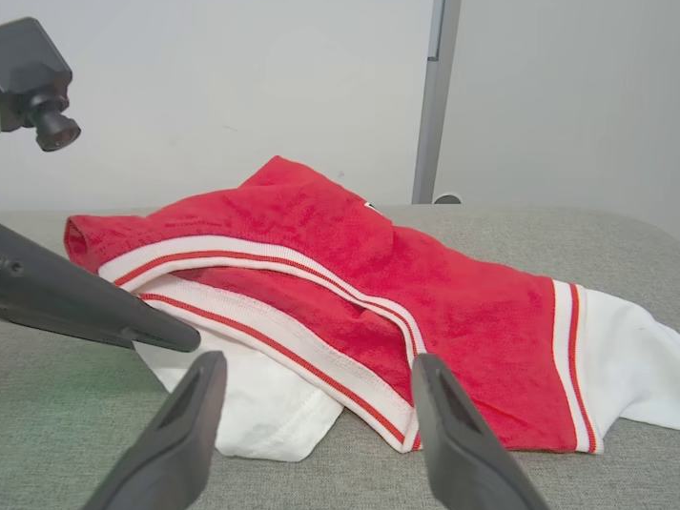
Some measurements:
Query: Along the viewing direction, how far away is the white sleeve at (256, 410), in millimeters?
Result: About 215 mm
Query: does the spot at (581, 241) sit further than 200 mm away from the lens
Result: Yep
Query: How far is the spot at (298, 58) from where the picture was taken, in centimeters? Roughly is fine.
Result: About 57 cm
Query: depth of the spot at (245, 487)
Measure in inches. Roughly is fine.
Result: About 8 in
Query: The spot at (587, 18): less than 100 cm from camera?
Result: Yep
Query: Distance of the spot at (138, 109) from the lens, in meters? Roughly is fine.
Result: About 0.58 m
